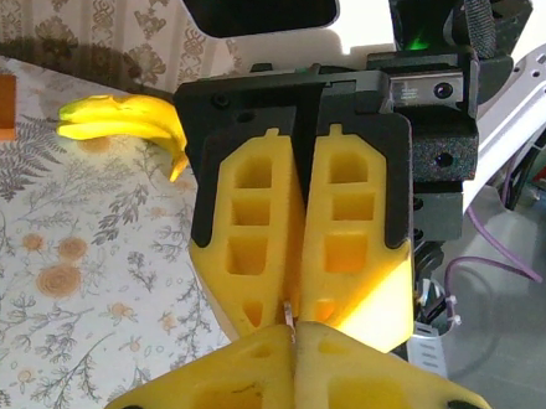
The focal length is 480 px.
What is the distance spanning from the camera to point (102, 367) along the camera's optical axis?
43.3 centimetres

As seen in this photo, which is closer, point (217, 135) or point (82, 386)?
point (217, 135)

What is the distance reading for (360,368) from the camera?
7.4 centimetres

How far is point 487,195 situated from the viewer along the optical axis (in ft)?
2.600

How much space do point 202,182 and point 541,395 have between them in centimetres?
55.0

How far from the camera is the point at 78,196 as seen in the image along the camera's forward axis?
1.843 ft

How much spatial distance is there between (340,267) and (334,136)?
0.116 feet

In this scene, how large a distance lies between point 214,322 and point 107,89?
414 millimetres

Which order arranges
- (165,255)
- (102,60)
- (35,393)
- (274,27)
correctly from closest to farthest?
(274,27) < (35,393) < (165,255) < (102,60)

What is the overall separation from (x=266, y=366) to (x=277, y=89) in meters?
0.095

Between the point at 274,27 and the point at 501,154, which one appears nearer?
the point at 274,27

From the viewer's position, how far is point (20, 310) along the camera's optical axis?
449mm

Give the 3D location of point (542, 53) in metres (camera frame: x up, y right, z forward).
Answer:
(0.134, 0.240, 0.412)

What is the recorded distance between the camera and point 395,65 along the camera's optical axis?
0.503 ft

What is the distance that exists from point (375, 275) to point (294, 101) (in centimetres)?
6.5

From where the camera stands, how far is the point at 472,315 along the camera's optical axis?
0.591 m

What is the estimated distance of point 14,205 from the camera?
0.529 m

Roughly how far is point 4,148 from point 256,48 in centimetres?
53.1

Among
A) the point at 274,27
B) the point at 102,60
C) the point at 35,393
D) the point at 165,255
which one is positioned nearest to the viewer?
the point at 274,27

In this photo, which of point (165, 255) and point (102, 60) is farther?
point (102, 60)

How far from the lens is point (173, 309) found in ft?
1.612

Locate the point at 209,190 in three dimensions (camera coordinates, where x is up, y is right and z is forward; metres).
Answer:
(0.004, -0.018, 0.135)

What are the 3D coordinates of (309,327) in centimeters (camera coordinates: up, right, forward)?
(-2.2, 0.7, 8.9)
